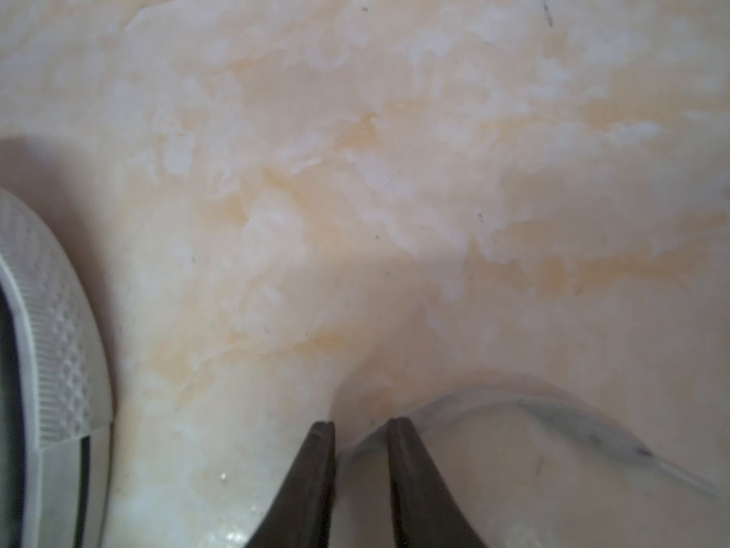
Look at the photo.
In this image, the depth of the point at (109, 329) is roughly 11.5 cm.
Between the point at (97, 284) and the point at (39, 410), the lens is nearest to the point at (39, 410).
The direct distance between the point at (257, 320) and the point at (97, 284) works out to 6.8 cm.
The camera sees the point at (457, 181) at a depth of 11.2 cm.
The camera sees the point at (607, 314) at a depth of 10.2 cm.
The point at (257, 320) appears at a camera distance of 11.1 cm.
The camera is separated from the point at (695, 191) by 10.4 cm.
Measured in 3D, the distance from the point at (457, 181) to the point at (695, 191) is 7.7 cm.
